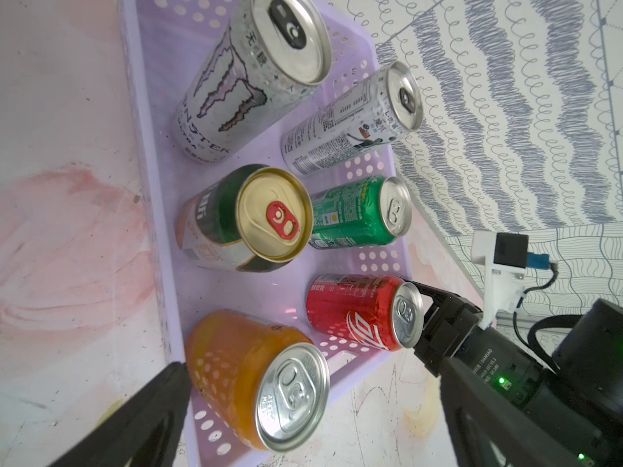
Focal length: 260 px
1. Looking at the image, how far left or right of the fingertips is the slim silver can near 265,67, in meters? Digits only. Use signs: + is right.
-0.024
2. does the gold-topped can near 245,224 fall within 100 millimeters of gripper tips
Yes
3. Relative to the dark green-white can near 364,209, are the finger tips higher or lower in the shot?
Lower
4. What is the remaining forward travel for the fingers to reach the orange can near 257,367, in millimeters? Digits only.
39
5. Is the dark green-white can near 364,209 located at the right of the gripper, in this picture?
Yes
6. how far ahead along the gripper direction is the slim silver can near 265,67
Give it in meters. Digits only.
0.090
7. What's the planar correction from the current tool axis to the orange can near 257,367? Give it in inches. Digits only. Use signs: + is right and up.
(-1.3, -1.9)
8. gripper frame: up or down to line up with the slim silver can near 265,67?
up
